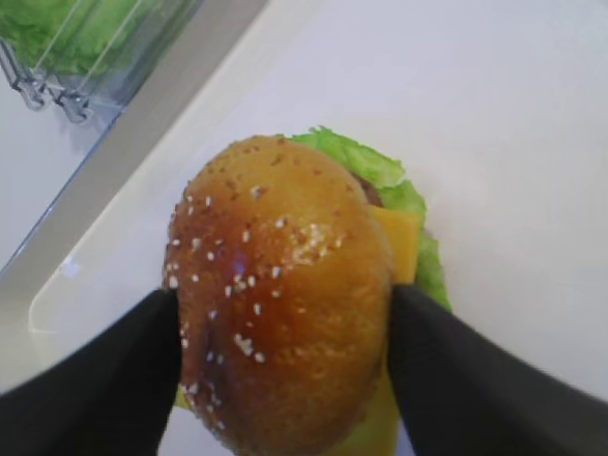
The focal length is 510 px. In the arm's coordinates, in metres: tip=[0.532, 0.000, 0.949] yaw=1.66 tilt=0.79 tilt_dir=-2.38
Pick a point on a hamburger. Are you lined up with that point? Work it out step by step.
Hamburger: pixel (280, 301)
Spot straight below the gripper: (281, 342)
Error right in the image ≈ 0.007 m
Error up in the image ≈ 0.008 m
Image right, in the arm's axes = (cos(yaw), sin(yaw)) = (cos(1.66), sin(1.66)) = (-0.089, 0.996)
Image up, in the arm's axes = (-sin(yaw), cos(yaw)) = (-0.996, -0.089)
Move = error right * image right + error up * image up = 0.007 * (-0.089, 0.996) + 0.008 * (-0.996, -0.089) = (-0.009, 0.006) m
Goal = tip + move = (0.532, 0.000) + (-0.009, 0.006) = (0.523, 0.006) m
Distance to move = sqrt((-0.009)^2 + 0.006^2) = 0.011 m
Lined up (within 0.02 m)? 0.011 < 0.02, so yes
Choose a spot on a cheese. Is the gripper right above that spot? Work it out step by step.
Cheese: pixel (376, 435)
Spot straight below the gripper: (281, 342)
Error right in the image ≈ 0.006 m
Error up in the image ≈ -0.027 m
Image right, in the arm's axes = (cos(yaw), sin(yaw)) = (cos(1.66), sin(1.66)) = (-0.089, 0.996)
Image up, in the arm's axes = (-sin(yaw), cos(yaw)) = (-0.996, -0.089)
Move = error right * image right + error up * image up = 0.006 * (-0.089, 0.996) + (-0.027) * (-0.996, -0.089) = (0.026, 0.008) m
Goal = tip + move = (0.532, 0.000) + (0.026, 0.008) = (0.558, 0.008) m
Distance to move = sqrt(0.026^2 + 0.008^2) = 0.027 m
Lined up (within 0.02 m)? 0.027 >= 0.02, so no
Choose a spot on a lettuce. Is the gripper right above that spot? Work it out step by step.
Lettuce: pixel (386, 177)
Spot straight below the gripper: (281, 342)
Error right in the image ≈ 0.009 m
Error up in the image ≈ 0.054 m
Image right, in the arm's axes = (cos(yaw), sin(yaw)) = (cos(1.66), sin(1.66)) = (-0.089, 0.996)
Image up, in the arm's axes = (-sin(yaw), cos(yaw)) = (-0.996, -0.089)
Move = error right * image right + error up * image up = 0.009 * (-0.089, 0.996) + 0.054 * (-0.996, -0.089) = (-0.055, 0.004) m
Goal = tip + move = (0.532, 0.000) + (-0.055, 0.004) = (0.477, 0.004) m
Distance to move = sqrt((-0.055)^2 + 0.004^2) = 0.055 m
Lined up (within 0.02 m)? 0.055 >= 0.02, so no
